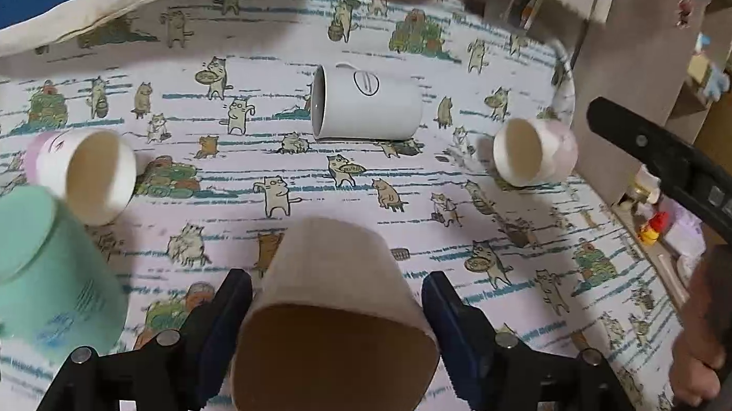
- Seen through the front of a slide of this image, which side holds the cat-print cloth at (204, 78), right or left?
= left
- If pixels are streamed from the bottom row upward, does the beige paper cup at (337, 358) arrive after the white mug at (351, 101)?
= no
